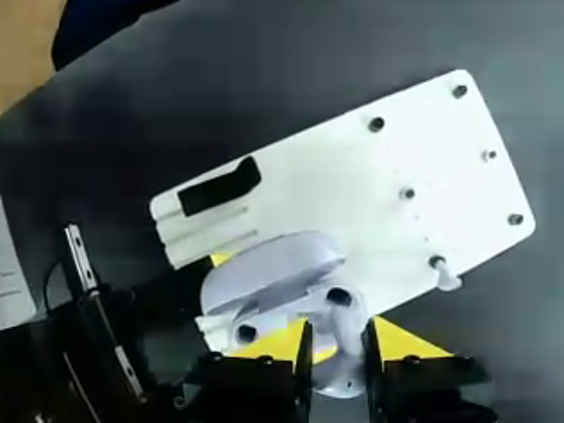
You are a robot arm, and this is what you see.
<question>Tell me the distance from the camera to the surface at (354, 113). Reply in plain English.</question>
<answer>About 0.294 m from the camera.</answer>
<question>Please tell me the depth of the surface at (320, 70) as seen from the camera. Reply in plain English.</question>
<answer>Close to 0.305 m.</answer>
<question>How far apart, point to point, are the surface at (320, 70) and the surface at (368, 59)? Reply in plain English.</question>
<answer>Just about 0.043 m.</answer>
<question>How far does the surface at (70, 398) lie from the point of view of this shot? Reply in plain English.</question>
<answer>0.126 m, roughly.</answer>
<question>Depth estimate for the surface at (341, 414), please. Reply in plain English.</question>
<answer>0.297 m from the camera.</answer>
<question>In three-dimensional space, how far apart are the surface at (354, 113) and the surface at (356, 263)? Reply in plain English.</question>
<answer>It comes to 0.120 m.</answer>
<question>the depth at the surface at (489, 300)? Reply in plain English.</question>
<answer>Close to 0.286 m.</answer>
